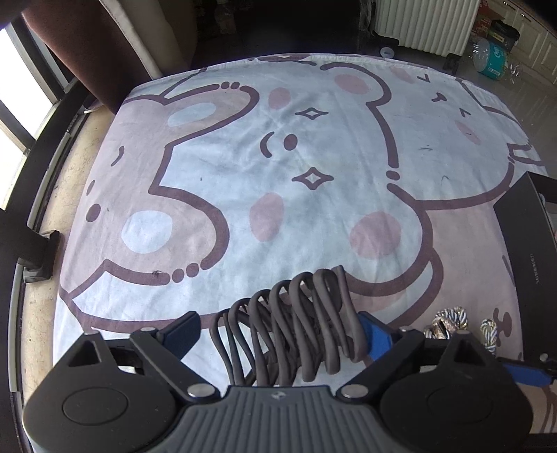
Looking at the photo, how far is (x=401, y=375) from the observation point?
2.82 inches

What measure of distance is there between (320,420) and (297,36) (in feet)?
2.591

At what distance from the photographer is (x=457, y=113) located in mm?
272

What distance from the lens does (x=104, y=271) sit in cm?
22.2

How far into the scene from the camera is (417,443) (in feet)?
0.126

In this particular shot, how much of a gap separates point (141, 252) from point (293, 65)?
1.060 feet

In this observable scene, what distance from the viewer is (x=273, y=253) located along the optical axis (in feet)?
0.690

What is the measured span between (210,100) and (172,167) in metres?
0.118

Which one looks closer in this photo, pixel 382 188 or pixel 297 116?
pixel 382 188

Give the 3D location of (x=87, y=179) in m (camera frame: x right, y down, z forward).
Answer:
(-0.270, -0.107, 0.286)

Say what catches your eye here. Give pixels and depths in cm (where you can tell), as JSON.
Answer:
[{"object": "cartoon bear cloth", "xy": [243, 156], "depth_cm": 25.0}, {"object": "dark grey coiled cord", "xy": [296, 313]}, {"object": "white radiator", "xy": [424, 24]}]

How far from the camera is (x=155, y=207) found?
0.785 feet

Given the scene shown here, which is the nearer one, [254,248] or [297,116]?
[254,248]

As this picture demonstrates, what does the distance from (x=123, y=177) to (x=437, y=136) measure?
385mm

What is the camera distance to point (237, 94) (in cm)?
29.2

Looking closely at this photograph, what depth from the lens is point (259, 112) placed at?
0.903 feet

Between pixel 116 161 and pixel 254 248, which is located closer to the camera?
pixel 254 248

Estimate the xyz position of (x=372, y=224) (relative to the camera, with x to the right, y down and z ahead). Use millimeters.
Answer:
(82, -26, 213)
